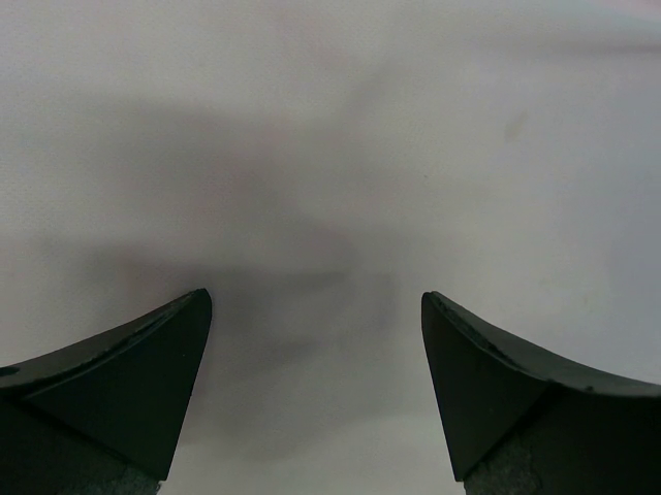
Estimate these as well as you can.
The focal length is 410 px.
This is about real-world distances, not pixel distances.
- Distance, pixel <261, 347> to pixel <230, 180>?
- It's about 6.7 centimetres.
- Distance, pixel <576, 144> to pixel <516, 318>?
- It's about 8.9 centimetres.
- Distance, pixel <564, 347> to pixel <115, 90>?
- It's about 23.8 centimetres.
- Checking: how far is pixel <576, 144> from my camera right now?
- 19.3 centimetres.
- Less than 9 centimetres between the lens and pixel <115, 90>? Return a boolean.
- False
